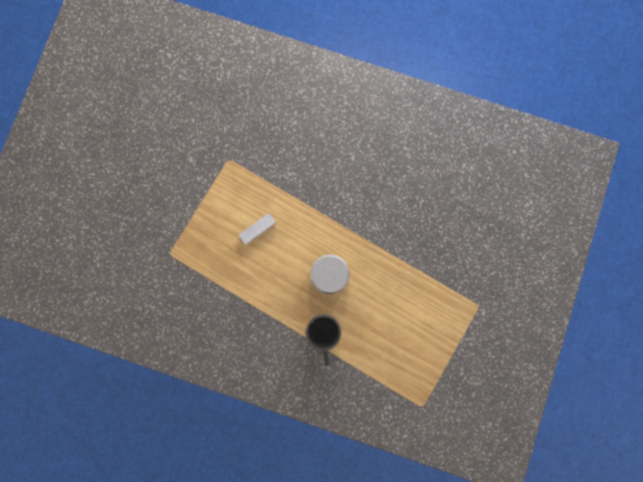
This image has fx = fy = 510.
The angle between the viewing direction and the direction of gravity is 6 degrees.
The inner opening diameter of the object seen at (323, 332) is 6.4 cm.
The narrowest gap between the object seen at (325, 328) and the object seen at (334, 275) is 4.3 cm.
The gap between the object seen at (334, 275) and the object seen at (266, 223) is 12.3 cm.
